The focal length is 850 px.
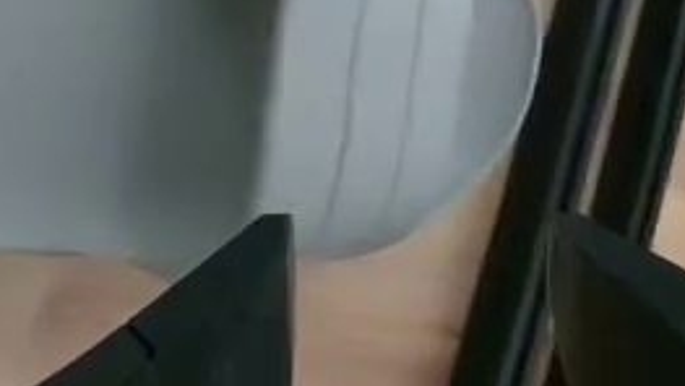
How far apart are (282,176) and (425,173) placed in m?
0.042

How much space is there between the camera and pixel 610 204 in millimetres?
333

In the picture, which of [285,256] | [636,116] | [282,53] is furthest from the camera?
[636,116]

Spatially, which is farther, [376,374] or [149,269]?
[376,374]

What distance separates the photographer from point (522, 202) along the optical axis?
30.7cm

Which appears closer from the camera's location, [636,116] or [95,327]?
[95,327]

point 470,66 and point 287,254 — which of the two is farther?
point 470,66

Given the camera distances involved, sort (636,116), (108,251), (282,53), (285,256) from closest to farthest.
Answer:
1. (285,256)
2. (282,53)
3. (108,251)
4. (636,116)

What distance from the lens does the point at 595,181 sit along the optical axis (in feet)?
1.100

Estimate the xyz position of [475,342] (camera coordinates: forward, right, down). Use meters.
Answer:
(0.305, 0.047, 0.052)

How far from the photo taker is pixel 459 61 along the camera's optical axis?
0.701ft

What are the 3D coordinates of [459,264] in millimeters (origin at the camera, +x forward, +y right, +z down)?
(302, 41, 25)

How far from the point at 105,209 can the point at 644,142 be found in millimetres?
220

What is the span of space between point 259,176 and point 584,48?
16.7 cm

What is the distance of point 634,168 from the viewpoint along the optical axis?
33.5 cm

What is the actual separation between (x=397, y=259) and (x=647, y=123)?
5.02 inches

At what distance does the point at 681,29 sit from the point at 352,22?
0.683 feet

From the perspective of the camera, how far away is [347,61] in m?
0.190

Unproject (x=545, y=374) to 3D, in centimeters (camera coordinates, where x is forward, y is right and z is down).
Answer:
(31.2, 7.3, 6.5)

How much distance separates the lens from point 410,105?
20.3cm

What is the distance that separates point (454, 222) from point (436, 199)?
0.261 ft

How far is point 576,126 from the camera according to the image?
30.9cm

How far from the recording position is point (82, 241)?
0.210 metres
